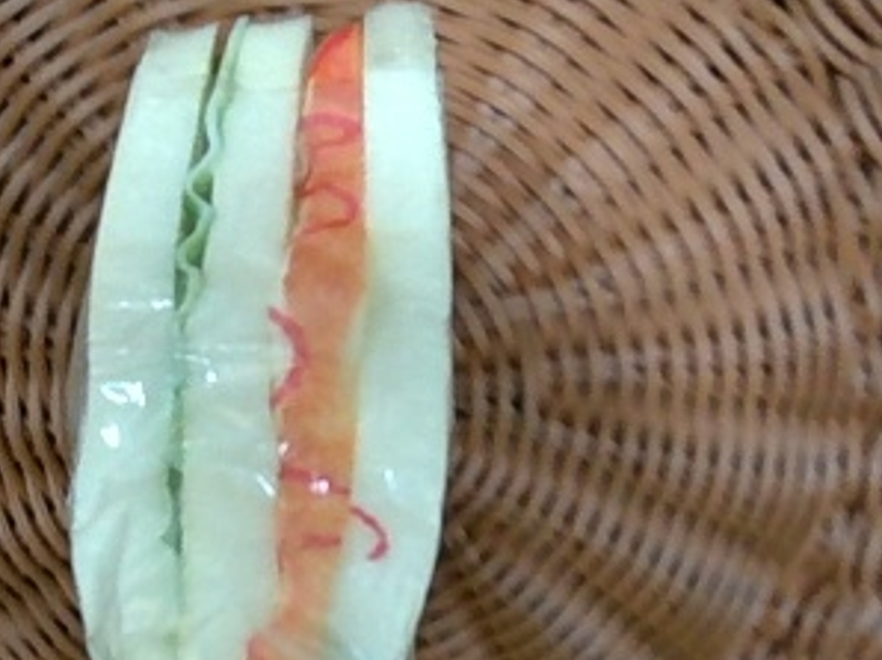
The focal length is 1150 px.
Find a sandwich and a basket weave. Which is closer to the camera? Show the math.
Sandwich: pixel (264, 507), depth ≈ 14.3 cm
Basket weave: pixel (803, 267), depth ≈ 21.9 cm
Compare the depths: 14.3 < 21.9
Closer to the camera: sandwich
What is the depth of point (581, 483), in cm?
23.4
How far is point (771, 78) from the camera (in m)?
0.21
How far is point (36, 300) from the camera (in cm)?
23.4
